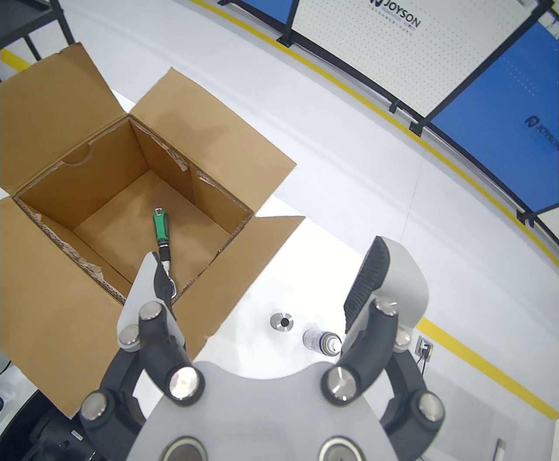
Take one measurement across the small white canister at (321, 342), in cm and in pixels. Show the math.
Real span ~ 4.5 cm
Opposite edges: (318, 353), (326, 331)
Span in the image = sqrt((326 - 318)**2 + (353 - 331)**2) = 23 px
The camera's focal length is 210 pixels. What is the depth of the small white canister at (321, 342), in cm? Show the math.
Distance = focal length * real span / span in the image = 210 * 4.5 / 23 = 41.1 cm
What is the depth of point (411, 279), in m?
0.08
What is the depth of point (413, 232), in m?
1.47
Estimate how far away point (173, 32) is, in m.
1.70
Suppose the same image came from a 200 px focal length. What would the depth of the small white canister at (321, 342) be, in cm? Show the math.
Distance = focal length * real span / span in the image = 200 * 4.5 / 23 = 39.1 cm
